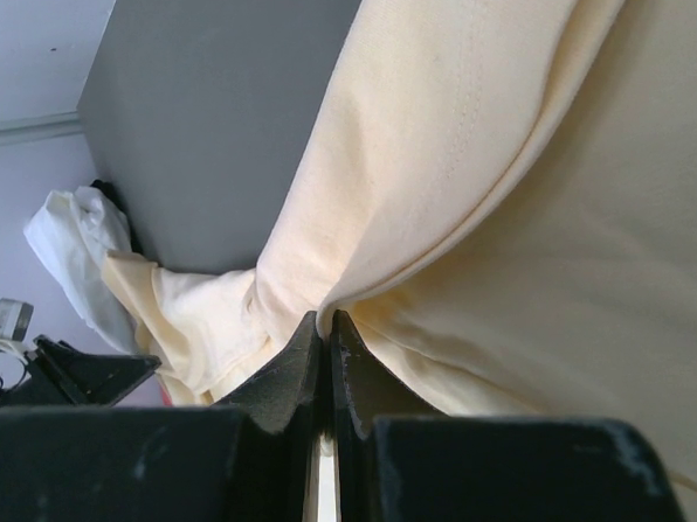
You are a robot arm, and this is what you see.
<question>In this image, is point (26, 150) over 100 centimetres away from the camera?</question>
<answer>No</answer>
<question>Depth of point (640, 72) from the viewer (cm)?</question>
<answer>Around 7.9 centimetres.</answer>
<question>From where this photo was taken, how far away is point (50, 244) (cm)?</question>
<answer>Looks like 56.5 centimetres.</answer>
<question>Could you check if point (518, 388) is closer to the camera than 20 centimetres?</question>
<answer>Yes</answer>
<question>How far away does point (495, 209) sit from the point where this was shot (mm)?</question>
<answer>It's 113 millimetres away.</answer>
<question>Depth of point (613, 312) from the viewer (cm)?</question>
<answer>About 9.7 centimetres from the camera.</answer>
